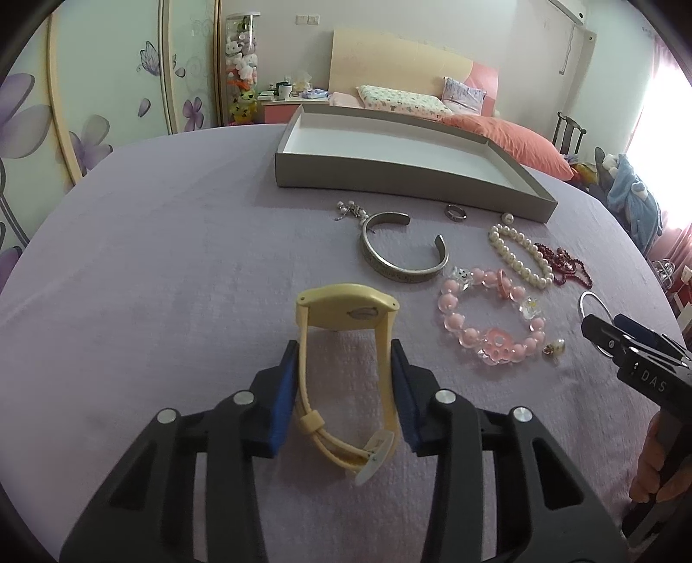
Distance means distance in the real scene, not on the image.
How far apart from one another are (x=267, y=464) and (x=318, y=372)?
54 millimetres

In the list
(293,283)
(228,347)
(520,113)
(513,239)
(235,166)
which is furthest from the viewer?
(520,113)

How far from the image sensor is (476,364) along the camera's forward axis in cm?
13.9

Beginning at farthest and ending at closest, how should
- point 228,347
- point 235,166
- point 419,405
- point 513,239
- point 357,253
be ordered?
point 235,166
point 513,239
point 357,253
point 228,347
point 419,405

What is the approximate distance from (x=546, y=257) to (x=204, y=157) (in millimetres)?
405

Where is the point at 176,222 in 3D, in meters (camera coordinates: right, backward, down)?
(-0.143, -0.190, -0.051)

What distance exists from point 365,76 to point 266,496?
2.283 meters

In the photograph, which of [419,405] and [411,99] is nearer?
[419,405]

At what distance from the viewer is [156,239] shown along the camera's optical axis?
17.6cm

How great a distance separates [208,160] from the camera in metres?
0.267

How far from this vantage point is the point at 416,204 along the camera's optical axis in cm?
23.8

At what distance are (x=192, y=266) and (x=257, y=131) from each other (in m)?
0.269

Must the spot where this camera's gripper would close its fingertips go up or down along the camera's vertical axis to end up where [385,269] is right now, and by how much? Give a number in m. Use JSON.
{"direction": "up", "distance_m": 0.043}

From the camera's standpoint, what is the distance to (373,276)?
17.5 cm

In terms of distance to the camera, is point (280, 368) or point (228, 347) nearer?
point (280, 368)

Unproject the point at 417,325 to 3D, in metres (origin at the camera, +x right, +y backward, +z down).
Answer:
(0.043, -0.154, 0.026)

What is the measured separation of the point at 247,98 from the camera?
1.510m

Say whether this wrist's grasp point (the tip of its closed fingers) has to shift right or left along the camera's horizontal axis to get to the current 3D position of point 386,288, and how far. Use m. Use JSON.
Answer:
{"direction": "right", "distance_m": 0.027}

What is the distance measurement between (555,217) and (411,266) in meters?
0.292

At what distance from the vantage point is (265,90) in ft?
5.380

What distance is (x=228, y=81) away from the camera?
1.411 m

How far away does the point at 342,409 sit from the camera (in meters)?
0.118

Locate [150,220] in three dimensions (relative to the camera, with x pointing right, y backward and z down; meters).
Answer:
(-0.177, -0.190, -0.056)

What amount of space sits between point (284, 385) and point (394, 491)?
0.075 metres

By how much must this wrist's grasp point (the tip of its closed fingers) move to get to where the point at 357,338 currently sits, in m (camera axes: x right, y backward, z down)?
(0.007, -0.014, -0.004)

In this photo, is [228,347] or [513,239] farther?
[513,239]

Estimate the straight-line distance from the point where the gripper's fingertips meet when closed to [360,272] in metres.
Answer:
0.062
